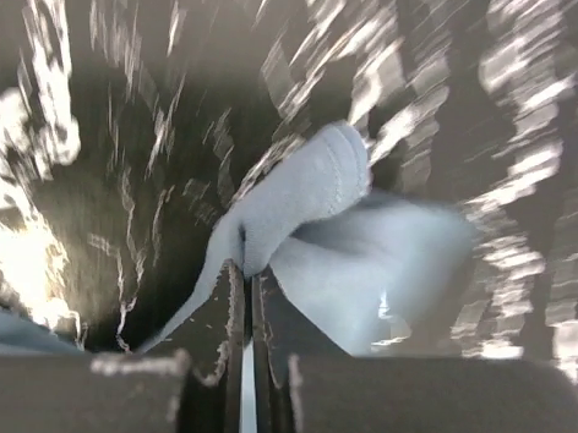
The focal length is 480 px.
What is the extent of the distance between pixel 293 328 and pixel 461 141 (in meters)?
0.296

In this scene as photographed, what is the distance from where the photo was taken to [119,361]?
3.4cm

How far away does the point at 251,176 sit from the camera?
1.063 feet

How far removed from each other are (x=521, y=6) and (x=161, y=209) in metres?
0.294

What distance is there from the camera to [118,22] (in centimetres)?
29.9

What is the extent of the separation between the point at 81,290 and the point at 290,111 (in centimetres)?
18.4

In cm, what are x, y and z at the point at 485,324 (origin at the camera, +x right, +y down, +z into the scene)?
(14.5, 8.0, 36.7)

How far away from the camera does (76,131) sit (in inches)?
11.78

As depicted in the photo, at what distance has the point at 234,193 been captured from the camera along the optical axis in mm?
322

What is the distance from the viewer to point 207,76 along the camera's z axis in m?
0.313

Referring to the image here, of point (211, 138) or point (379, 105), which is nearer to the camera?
point (211, 138)

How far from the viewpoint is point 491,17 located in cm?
34.9

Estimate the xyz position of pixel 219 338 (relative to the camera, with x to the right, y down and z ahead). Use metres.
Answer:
(-0.013, 0.022, 0.088)

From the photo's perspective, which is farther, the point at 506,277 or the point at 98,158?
the point at 506,277

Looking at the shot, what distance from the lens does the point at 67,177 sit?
0.986ft

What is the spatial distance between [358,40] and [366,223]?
125 mm

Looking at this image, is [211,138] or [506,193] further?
[506,193]
